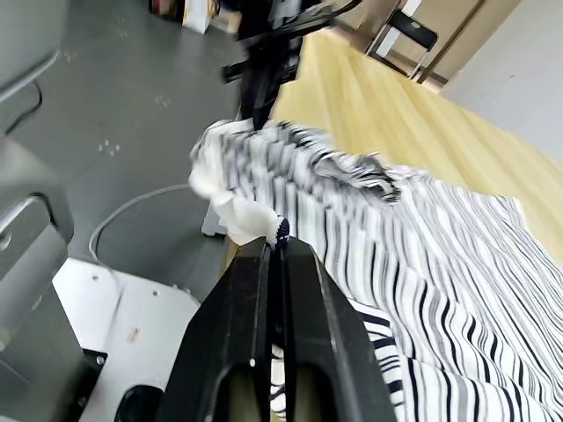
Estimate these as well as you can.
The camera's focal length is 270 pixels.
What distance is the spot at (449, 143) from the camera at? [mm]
Approximately 496 mm.
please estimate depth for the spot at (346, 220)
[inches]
Approximately 8.3 in.
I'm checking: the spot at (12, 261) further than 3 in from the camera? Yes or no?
Yes.
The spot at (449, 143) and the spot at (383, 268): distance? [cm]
Approximately 42.7 cm.
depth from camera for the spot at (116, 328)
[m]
Approximately 0.559 m.
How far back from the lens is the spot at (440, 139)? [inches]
Approximately 19.5 in.
